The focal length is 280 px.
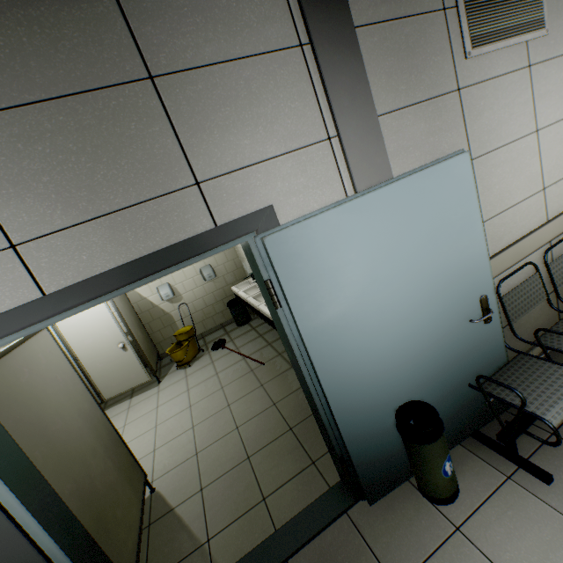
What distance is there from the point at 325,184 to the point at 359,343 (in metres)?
0.99

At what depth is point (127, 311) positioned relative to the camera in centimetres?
522

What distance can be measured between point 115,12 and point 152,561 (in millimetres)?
3528

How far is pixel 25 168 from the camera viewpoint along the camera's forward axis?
1.16 metres

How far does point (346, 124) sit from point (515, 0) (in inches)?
69.5

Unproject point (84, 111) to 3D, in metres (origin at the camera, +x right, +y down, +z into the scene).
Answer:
(-0.85, -0.73, 1.21)

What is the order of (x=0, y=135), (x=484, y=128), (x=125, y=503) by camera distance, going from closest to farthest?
1. (x=0, y=135)
2. (x=484, y=128)
3. (x=125, y=503)

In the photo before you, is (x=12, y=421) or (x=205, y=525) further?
(x=205, y=525)

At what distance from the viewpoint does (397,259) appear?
173cm

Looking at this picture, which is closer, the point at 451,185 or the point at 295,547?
the point at 451,185

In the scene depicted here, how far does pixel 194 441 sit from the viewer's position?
3.34 metres

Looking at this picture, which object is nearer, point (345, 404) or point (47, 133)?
point (47, 133)

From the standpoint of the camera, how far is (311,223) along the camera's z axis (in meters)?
1.53

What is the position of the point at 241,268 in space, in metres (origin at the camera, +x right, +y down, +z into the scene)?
(-0.95, -0.30, 6.65)

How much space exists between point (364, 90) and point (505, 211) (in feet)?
5.19

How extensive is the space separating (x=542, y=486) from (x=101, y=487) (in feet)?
9.80

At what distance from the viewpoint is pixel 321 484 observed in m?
2.30

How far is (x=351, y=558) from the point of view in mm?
1786

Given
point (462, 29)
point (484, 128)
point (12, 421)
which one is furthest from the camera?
point (484, 128)

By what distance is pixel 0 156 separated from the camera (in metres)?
1.13

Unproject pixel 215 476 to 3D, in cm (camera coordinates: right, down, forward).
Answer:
(-65, 191, 276)

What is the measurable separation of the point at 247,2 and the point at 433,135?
54.1 inches

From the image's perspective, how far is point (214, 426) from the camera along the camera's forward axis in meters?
3.46
